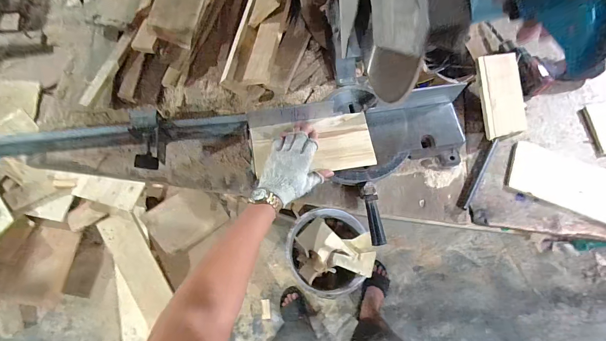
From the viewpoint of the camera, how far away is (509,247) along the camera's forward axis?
52.86 inches

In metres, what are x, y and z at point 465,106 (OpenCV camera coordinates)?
(0.395, -0.155, 0.738)

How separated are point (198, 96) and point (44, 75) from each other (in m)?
1.316

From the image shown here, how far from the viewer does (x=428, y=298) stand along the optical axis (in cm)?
130.9

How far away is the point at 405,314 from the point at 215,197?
940 millimetres

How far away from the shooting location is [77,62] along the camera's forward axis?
0.710 metres

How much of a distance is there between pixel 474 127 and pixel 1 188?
5.521 feet

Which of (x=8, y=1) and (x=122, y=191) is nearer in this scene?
(x=122, y=191)

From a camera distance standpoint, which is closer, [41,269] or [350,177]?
[350,177]

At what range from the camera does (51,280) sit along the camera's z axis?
1211mm

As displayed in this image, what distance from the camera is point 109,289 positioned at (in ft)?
4.132

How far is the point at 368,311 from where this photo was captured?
119.2 centimetres

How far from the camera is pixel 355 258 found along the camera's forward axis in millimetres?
1050

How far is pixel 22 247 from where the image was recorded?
46.55 inches

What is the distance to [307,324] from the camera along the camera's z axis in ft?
4.153

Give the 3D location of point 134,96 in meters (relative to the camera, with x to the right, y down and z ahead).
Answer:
(-0.369, -0.162, 0.666)

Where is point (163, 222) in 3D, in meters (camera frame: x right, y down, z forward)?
(-0.586, 0.219, 1.279)

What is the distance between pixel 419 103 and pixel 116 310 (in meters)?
1.393

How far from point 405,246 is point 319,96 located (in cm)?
94.6

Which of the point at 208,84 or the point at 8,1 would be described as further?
the point at 8,1

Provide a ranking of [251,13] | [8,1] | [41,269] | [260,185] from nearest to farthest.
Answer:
[260,185] → [251,13] → [41,269] → [8,1]

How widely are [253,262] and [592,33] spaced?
44.0 centimetres

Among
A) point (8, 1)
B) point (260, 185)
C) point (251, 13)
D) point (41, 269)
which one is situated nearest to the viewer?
point (260, 185)
